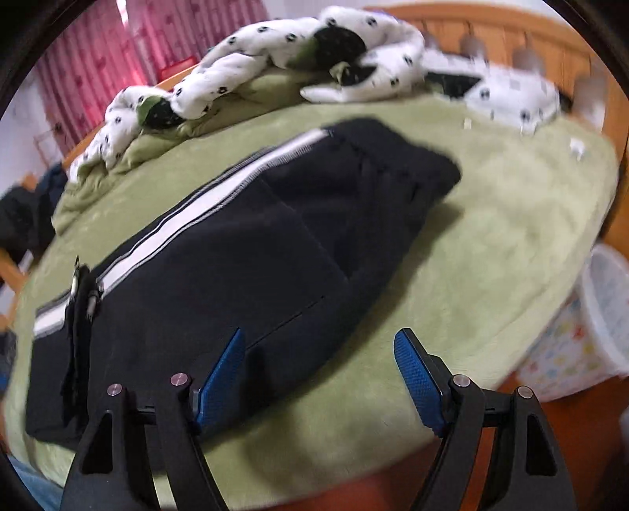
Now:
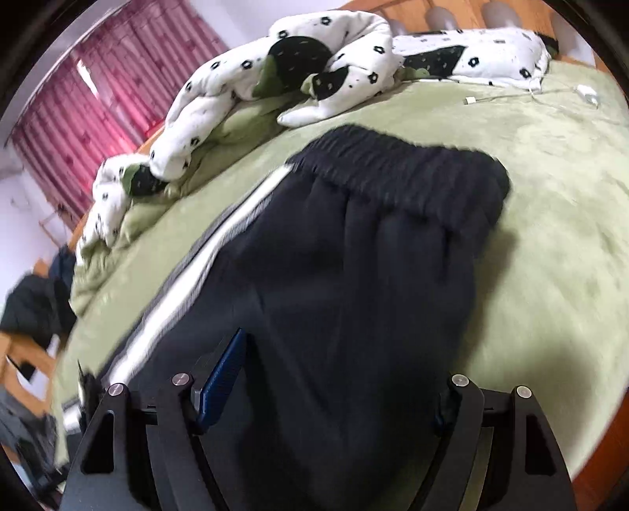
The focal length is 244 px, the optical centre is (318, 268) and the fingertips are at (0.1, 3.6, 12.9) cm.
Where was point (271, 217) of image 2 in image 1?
[309, 160]
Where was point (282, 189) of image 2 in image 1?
[321, 144]
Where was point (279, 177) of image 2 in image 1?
[315, 136]
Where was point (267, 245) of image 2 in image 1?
[301, 175]
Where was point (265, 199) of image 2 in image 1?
[306, 147]
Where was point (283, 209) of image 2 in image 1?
[320, 156]
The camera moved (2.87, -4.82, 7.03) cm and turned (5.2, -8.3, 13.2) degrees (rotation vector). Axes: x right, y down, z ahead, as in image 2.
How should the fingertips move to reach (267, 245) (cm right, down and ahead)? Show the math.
In image 1: (301, 175)
Lens distortion: small
Without the rotation = (301, 175) rotated by (-5.2, 8.3, -13.2) degrees = (318, 202)
Disparity in x = 318 - 267 = 51 px
Pixels from centre = 318 - 318 = 0 px
Depth = (focal length * move right - pixels from centre * move ahead) / disparity = (244 * 2.87 - 0 * 7.03) / 51 = (700.28 - 0) / 51 = 700.28 / 51 = 13.7 cm
Right of the camera = (x - centre x) * depth / focal length = (267 - 318) * 13.7 / 244 = -2.9 cm
Down from the camera = (y - centre y) * depth / focal length = (245 - 268) * 13.7 / 244 = -1.3 cm
From the fingertips = (right, down, depth) - fingertips = (-2.9, -1.3, 13.7) - (0.1, 3.6, 12.9) = (-3.0, -4.9, 0.8) cm
Between the fingers? no
